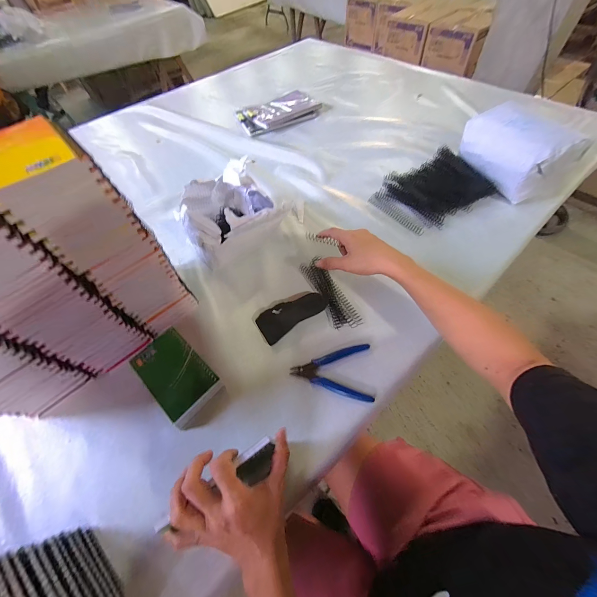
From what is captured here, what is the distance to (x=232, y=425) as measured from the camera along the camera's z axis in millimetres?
369

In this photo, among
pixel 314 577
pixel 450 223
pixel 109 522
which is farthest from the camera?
pixel 450 223

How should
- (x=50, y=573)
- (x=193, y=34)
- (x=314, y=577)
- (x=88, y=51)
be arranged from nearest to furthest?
1. (x=50, y=573)
2. (x=314, y=577)
3. (x=88, y=51)
4. (x=193, y=34)

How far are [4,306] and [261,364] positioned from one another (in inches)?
11.84

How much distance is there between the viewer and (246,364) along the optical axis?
41.6cm

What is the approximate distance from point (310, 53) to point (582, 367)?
1935mm

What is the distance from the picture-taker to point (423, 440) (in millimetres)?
1041

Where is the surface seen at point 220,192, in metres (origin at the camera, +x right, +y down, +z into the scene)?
(-0.163, -0.223, 0.553)

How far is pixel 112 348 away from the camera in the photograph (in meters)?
0.404

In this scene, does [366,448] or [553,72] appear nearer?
[366,448]

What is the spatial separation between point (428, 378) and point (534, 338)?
0.622m

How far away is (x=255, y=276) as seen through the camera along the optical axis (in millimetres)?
518

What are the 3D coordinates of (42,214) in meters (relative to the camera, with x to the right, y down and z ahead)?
(-0.248, -0.081, 0.255)

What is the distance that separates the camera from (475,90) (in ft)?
2.694

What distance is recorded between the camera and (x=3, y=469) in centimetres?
35.3

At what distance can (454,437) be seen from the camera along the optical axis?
1020 millimetres

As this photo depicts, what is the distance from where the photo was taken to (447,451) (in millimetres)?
1011

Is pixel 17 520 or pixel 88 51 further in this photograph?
pixel 88 51

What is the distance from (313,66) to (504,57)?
0.801m

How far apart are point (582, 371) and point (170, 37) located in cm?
302.3

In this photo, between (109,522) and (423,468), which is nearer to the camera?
(109,522)

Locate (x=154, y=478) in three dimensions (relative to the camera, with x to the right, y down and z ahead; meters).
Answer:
(-0.186, 0.233, 0.341)

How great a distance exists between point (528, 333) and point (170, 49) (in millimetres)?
2744
